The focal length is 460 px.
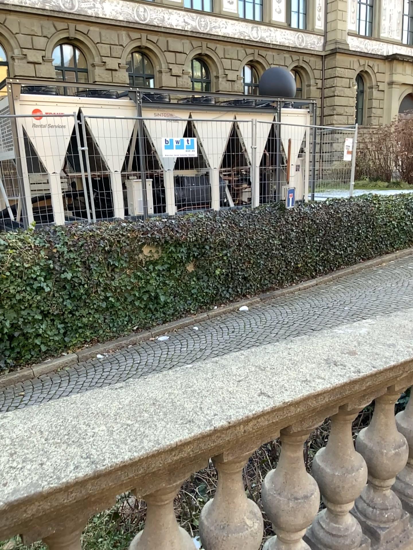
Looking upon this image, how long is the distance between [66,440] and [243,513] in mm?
686

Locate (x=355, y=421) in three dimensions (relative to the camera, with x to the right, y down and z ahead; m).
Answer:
(0.58, 0.59, 1.77)

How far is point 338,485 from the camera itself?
1.62 meters

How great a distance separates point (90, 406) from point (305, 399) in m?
0.57

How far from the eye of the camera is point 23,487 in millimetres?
837

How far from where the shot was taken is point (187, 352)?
1.51 meters

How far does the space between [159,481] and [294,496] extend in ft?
1.97

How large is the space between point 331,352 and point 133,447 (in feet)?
2.55

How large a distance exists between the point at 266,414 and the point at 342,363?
36cm

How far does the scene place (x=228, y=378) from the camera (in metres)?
1.27

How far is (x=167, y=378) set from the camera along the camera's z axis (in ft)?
4.12

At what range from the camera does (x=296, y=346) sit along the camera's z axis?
5.06ft

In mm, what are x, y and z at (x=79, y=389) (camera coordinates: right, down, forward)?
(-332, 316, 1201)

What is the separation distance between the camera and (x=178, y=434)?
102cm

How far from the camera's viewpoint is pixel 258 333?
1729 millimetres

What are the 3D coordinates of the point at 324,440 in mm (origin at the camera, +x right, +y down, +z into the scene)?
(425, 612, 1625)

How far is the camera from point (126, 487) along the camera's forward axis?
1085 mm
